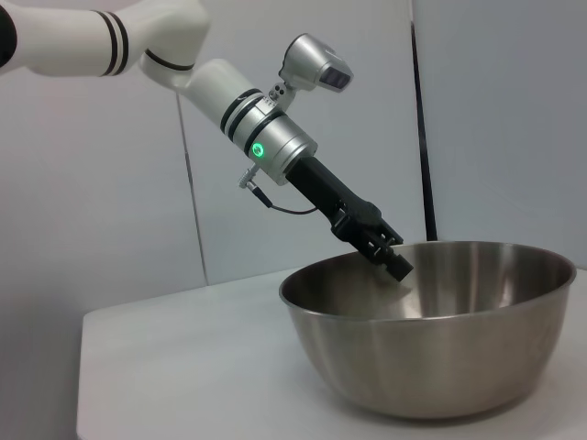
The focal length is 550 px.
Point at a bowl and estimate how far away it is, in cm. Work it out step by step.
Location: (453, 341)
Edges: (296, 330), (559, 330)
Apparent size = 559 − 296 = 263 px
Physical size ≈ 19.3 cm
Depth = focal length × physical size ÷ apparent size = 550 × 19.3 ÷ 263 = 40.4 cm
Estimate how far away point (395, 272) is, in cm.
54.0
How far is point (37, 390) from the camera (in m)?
0.796
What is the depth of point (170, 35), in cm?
55.6
